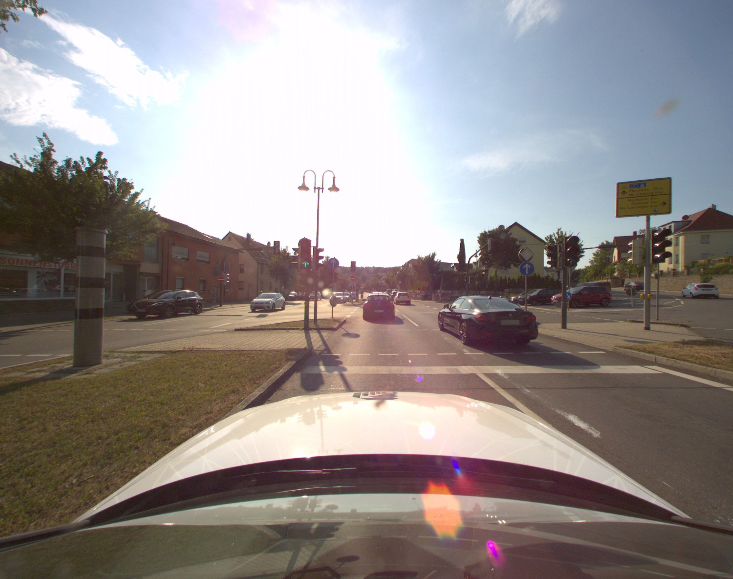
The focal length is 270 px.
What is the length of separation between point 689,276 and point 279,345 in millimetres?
54354

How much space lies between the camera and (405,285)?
63.7 m

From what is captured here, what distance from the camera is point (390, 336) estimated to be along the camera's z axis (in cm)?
931

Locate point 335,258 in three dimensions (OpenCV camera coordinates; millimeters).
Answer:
(-1932, -1552, 14832)

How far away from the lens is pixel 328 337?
8.98 m

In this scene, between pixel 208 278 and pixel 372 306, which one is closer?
pixel 372 306

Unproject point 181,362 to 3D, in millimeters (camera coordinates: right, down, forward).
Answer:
(-3874, 1495, 5601)

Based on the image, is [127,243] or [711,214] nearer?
[127,243]

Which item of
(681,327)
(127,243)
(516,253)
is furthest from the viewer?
(516,253)

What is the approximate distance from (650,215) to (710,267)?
3846cm

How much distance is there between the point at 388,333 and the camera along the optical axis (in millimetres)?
9745

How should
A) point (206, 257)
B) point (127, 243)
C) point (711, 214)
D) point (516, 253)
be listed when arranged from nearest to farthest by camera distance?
point (127, 243), point (206, 257), point (516, 253), point (711, 214)

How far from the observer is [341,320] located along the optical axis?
43.9 ft

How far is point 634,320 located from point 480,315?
33.3ft

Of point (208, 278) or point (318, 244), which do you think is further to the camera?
point (208, 278)

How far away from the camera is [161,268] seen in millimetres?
24943

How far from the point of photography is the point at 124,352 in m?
6.39

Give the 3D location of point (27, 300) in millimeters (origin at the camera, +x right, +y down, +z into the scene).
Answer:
(-19516, 731, 15562)

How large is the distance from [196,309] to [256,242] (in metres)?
36.3

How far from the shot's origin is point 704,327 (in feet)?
33.1

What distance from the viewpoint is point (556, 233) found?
4076 centimetres

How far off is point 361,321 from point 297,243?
16.0ft

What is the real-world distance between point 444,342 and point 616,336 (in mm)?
5583
